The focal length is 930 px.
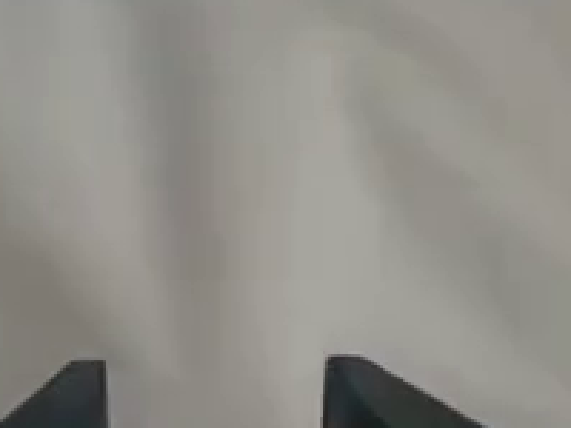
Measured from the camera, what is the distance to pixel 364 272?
22.3 centimetres

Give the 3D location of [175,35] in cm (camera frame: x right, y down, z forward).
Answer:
(-2.8, -4.5, 23.3)

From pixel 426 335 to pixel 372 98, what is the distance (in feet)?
0.19

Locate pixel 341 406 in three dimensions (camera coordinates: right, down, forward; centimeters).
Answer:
(0.6, 2.2, 10.8)

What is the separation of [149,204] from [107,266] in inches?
0.75

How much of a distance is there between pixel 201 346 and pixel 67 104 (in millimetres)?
70

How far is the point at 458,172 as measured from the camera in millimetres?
222

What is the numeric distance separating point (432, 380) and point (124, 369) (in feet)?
0.24

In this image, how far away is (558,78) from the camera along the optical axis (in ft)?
0.73

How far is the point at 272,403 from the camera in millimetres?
221

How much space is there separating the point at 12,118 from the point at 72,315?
0.05 meters

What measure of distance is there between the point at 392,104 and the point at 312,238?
0.04 meters

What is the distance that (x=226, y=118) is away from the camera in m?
0.23

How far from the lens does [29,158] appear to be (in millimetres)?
233

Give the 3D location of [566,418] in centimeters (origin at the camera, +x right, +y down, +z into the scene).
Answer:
(6.0, 4.5, 21.4)

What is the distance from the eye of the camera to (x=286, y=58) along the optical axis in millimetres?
230

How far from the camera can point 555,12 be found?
0.736 feet

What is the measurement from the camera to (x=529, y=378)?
21.6cm
